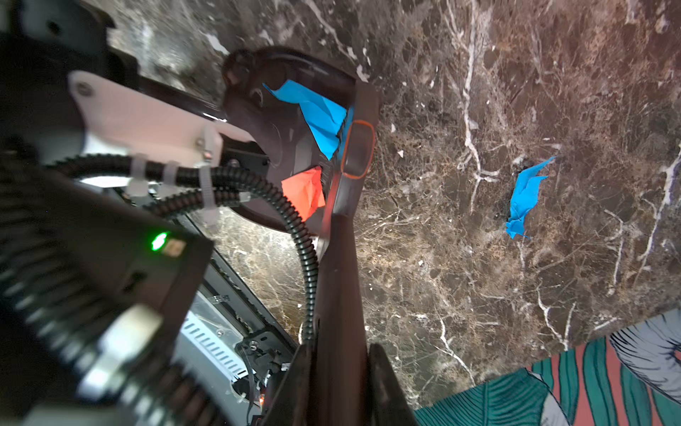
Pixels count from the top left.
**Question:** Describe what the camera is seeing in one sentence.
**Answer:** A dark dustpan-like scoop and robot hardware with ribbed black tubing sit over a brown marbled floor, with blue and red scraps in view and a patterned fabric at the lower right.

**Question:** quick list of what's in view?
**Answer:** Blue scraps, red scrap, dark scoop, ribbed black tubing, green light, marbled floor, patterned fabric

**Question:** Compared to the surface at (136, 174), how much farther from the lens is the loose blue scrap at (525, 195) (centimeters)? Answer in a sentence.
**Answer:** Compared with the surface at (136, 174), the loose blue scrap at (525, 195) is farther from the lens by 18.4 cm.

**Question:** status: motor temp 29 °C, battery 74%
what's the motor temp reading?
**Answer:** The motor temp is 29 °C.

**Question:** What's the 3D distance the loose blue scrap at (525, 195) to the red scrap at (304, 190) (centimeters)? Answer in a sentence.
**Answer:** The loose blue scrap at (525, 195) and the red scrap at (304, 190) sit about 27.3 cm from each other.

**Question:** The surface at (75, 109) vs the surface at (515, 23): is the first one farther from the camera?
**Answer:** No.

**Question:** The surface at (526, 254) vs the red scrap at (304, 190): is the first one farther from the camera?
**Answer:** Yes.

